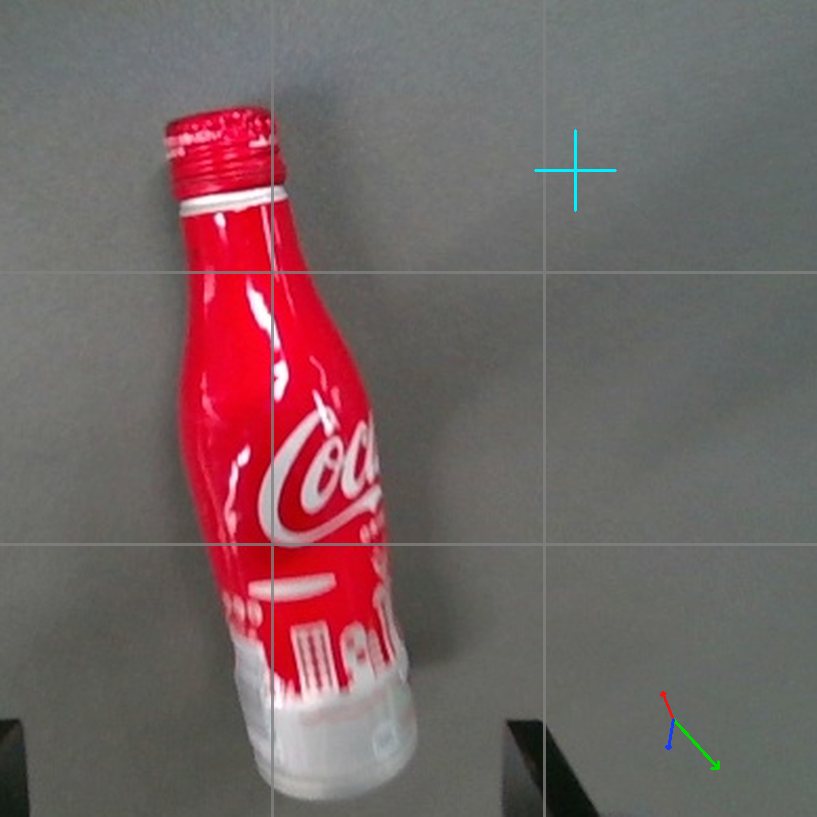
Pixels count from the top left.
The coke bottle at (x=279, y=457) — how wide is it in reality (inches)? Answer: 1.9 in
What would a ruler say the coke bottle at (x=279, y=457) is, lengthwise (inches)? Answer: 6.9 in
